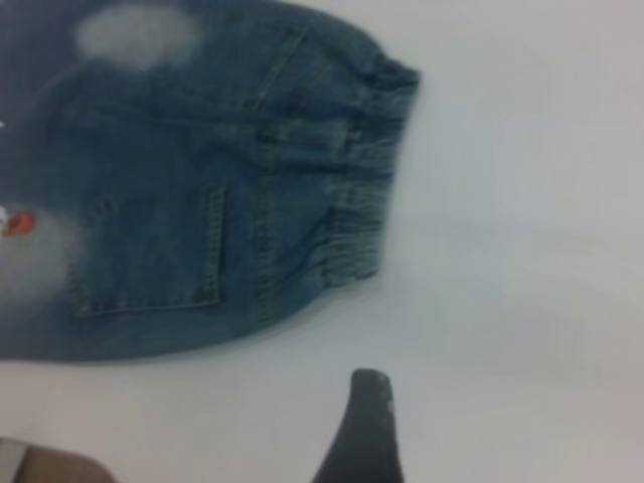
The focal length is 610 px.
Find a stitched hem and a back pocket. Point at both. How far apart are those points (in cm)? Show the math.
Stitched hem: pixel (376, 133), depth ≈ 52.4 cm
Back pocket: pixel (148, 256), depth ≈ 50.5 cm
Difference in the image plane ≈ 21.7 cm
Depth difference = 52.4 − 50.5 = 1.9 cm
Straight-line distance = √(difference in the image plane² + depth difference²) = √(21.7² + 1.9²) = 21.8 cm
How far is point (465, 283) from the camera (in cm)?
45.2
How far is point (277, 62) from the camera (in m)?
0.586
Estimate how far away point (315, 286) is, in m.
0.461
